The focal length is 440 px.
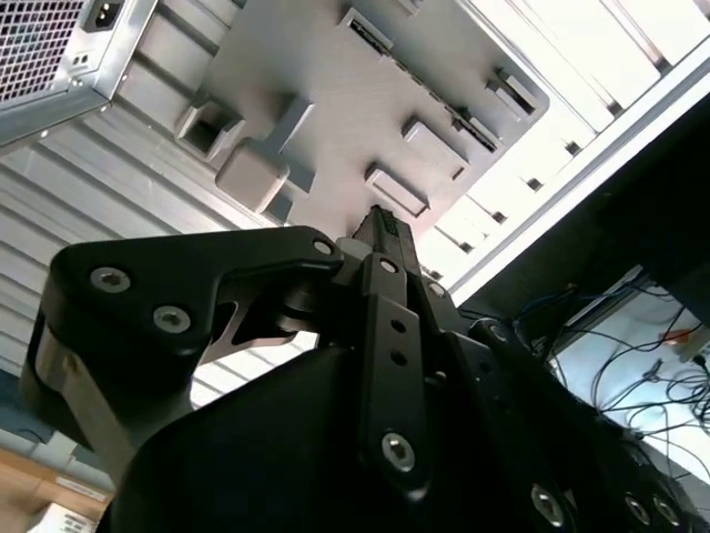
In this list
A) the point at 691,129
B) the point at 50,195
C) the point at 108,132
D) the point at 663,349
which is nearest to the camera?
the point at 108,132

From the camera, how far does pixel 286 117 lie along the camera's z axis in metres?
0.293

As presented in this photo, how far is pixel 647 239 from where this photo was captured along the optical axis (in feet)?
3.579

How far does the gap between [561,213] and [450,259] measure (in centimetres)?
10.3

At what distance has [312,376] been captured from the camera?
81 millimetres

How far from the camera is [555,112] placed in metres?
0.337

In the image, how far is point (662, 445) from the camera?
160.3cm

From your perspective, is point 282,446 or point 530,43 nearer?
point 282,446

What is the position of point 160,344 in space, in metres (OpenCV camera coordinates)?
(-0.031, 0.013, 0.070)

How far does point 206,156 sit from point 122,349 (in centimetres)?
27.4

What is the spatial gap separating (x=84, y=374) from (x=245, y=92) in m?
0.302

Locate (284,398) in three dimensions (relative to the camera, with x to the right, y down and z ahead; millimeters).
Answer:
(-12, 23, 74)

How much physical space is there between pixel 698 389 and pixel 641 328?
0.383 m

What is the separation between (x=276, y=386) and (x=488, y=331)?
0.218 feet

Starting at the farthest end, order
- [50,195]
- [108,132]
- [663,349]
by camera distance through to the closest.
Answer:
[663,349], [50,195], [108,132]

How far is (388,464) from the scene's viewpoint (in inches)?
2.48

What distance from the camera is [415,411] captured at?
0.247 ft

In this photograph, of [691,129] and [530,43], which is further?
[691,129]

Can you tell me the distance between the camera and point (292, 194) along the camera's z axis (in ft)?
1.223

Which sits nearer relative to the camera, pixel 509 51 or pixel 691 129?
pixel 509 51

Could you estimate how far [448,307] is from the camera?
0.408 feet

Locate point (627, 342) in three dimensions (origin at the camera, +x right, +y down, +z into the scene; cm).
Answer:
(82.8, 24.1, 131.8)
